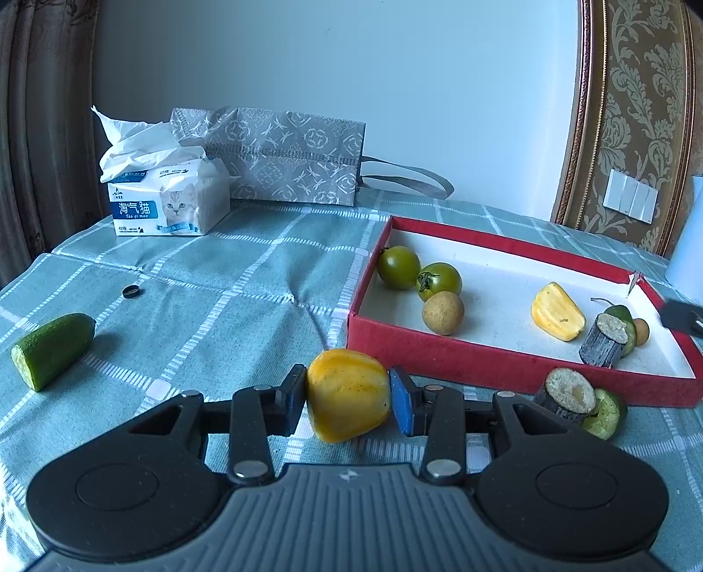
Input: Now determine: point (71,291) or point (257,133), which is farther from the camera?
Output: point (257,133)
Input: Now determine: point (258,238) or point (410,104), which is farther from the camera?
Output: point (410,104)
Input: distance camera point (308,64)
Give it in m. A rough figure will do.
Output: 0.58 meters
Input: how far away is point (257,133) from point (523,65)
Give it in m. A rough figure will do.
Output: 0.58 meters
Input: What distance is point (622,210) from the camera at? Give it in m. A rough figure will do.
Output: 0.54 meters
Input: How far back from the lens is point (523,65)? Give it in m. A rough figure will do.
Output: 0.50 meters
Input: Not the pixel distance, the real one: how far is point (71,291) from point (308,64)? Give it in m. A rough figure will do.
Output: 0.63 meters
